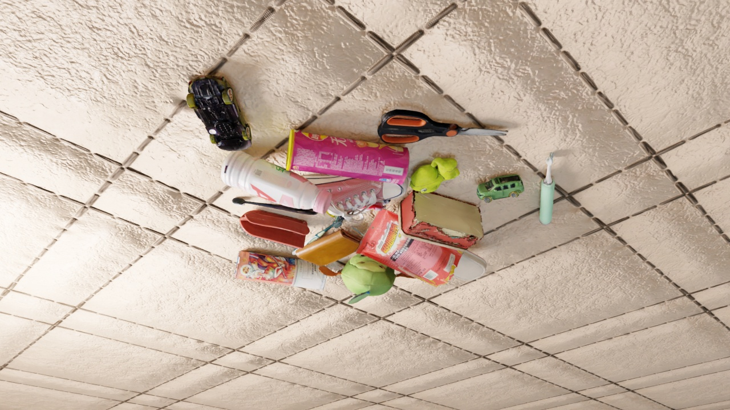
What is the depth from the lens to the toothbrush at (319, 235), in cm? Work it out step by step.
Edge pixels: (295, 255), (343, 217)
Actual size across the view ≈ 13.9 cm
Apparent size = sqrt((343 - 295)^2 + (255 - 217)^2) = 61 px
Focal length ≈ 520 px
Distance from the camera = focal length * actual size / apparent size = 520 * 13.9 / 61 = 118.5 cm
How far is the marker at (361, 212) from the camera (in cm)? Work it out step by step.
Edge pixels: (339, 216), (390, 200)
Actual size across the view ≈ 11.2 cm
Apparent size = sqrt((390 - 339)^2 + (216 - 200)^2) = 53 px
Distance from the camera = focal length * actual size / apparent size = 520 * 11.2 / 53 = 109.9 cm
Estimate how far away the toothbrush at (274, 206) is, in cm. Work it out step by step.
Edge pixels: (232, 199), (316, 212)
Actual size across the view ≈ 17.2 cm
Apparent size = sqrt((316 - 232)^2 + (212 - 199)^2) = 85 px
Distance from the camera = focal length * actual size / apparent size = 520 * 17.2 / 85 = 105.2 cm
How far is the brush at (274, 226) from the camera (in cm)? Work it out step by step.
Edge pixels: (240, 218), (306, 235)
Actual size across the view ≈ 14.5 cm
Apparent size = sqrt((306 - 240)^2 + (235 - 218)^2) = 68 px
Distance from the camera = focal length * actual size / apparent size = 520 * 14.5 / 68 = 110.9 cm
